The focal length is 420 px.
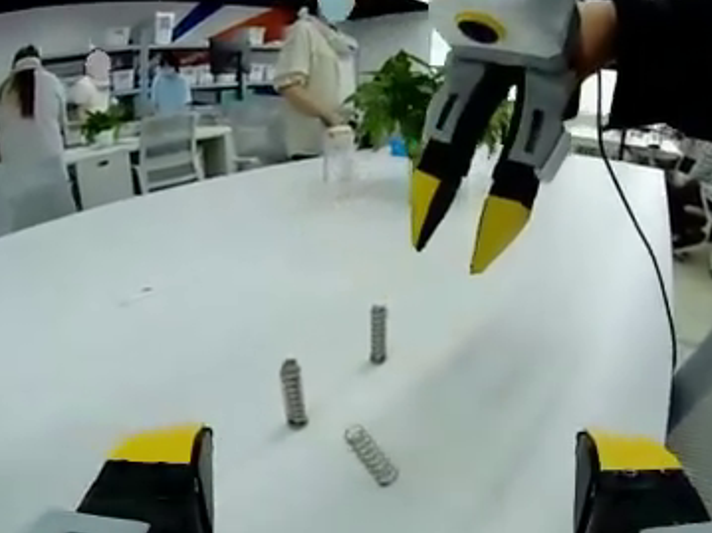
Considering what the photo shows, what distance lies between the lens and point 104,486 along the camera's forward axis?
70mm

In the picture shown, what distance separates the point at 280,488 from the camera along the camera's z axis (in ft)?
0.808

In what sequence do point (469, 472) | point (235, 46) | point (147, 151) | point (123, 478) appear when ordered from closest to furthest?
1. point (123, 478)
2. point (469, 472)
3. point (147, 151)
4. point (235, 46)

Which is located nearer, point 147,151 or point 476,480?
point 476,480

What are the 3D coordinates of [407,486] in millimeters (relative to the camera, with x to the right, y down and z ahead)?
(30, 144, 246)

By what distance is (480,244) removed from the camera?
0.228 m

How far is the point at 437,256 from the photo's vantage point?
2.014ft

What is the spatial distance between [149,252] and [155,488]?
0.652m

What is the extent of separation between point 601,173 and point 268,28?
589.5 centimetres

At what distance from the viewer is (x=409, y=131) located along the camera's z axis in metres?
0.833

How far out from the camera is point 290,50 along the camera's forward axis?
60.64 inches

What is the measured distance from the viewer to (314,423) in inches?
12.06

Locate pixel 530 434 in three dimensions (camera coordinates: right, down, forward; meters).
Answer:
(0.127, 0.129, 0.278)

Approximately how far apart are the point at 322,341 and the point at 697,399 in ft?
1.190

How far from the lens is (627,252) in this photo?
600 mm

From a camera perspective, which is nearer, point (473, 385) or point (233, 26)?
point (473, 385)

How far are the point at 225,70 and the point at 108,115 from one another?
4.612 feet

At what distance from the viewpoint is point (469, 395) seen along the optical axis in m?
0.328

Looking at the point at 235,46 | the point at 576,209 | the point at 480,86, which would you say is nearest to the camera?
the point at 480,86

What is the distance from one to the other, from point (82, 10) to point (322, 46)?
14.695 feet

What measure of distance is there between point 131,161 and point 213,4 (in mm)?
3738

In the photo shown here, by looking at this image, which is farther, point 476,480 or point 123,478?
point 476,480

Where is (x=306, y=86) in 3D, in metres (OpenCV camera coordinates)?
(-0.211, -0.715, 1.562)
